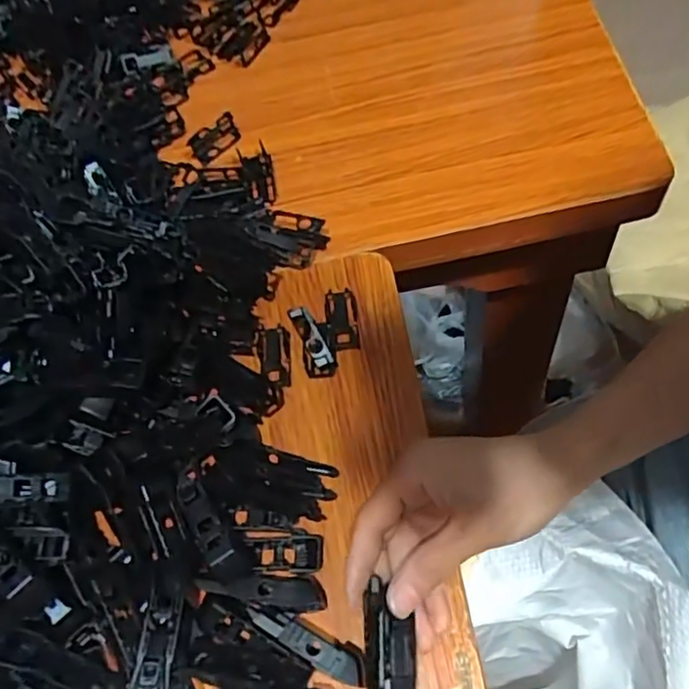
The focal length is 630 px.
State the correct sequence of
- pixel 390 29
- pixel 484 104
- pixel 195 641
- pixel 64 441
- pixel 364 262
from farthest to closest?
pixel 390 29, pixel 484 104, pixel 364 262, pixel 64 441, pixel 195 641

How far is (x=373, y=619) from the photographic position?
269 millimetres

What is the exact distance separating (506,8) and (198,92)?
0.250 m

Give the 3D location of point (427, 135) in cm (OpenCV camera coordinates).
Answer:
(6.2, -14.7, 46.2)

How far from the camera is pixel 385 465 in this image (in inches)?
13.54

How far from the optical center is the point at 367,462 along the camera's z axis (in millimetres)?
347

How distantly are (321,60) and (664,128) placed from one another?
2.115ft

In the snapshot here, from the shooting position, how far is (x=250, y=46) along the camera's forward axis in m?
0.532

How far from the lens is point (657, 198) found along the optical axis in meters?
0.421

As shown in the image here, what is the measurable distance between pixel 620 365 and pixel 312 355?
25.79 inches

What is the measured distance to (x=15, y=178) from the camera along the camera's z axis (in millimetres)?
418

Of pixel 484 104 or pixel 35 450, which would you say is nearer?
pixel 35 450

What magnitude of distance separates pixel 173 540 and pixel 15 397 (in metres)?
0.110

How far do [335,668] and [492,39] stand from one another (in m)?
0.456

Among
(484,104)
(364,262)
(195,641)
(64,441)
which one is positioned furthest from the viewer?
(484,104)

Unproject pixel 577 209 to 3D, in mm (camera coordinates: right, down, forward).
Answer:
(156, -88, 416)

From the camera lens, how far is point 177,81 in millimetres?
524

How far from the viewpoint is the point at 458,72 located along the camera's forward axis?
0.487 meters

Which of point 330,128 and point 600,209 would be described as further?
point 330,128

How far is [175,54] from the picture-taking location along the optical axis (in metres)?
0.533

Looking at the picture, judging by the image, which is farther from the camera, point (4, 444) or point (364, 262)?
point (364, 262)

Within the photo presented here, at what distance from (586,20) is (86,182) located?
0.384 metres

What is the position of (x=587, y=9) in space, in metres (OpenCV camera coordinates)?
(0.190, -0.256, 0.497)
